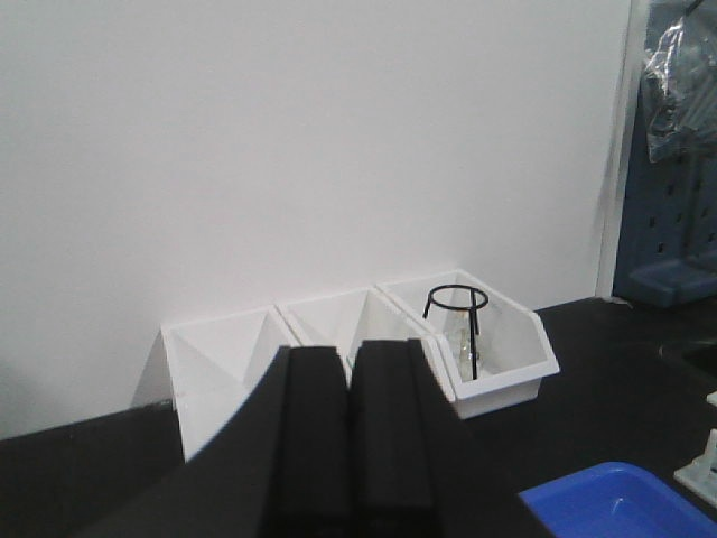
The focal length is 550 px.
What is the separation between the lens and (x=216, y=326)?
2.475ft

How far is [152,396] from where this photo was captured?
75.9 centimetres

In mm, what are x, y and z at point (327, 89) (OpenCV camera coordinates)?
(-27, -207, 728)

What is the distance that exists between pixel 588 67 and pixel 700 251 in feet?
1.559

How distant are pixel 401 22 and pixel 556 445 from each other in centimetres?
57.0

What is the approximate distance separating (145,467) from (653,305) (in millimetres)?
857

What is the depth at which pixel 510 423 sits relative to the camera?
2.305 ft

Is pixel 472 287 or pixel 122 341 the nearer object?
pixel 122 341

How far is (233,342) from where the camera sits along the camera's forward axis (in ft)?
2.526

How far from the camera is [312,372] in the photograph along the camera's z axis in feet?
0.332

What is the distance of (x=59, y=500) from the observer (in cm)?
60.2

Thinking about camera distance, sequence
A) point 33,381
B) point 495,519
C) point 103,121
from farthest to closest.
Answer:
point 33,381 > point 103,121 > point 495,519

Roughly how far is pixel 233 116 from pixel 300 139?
0.093m

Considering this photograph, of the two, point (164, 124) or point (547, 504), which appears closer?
point (547, 504)

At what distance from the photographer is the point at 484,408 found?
71.5cm

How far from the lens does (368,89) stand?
750 millimetres

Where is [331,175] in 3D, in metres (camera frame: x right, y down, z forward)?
(-0.023, -0.098, 0.767)

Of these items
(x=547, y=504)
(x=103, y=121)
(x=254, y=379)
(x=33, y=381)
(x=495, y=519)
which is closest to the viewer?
(x=495, y=519)

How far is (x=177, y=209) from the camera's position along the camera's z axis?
69.7 cm

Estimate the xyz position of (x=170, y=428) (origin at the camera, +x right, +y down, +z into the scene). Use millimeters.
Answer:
(-226, 233, 708)

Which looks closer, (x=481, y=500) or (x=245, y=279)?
(x=481, y=500)

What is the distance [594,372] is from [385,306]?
0.321 metres

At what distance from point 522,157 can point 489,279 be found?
0.687ft
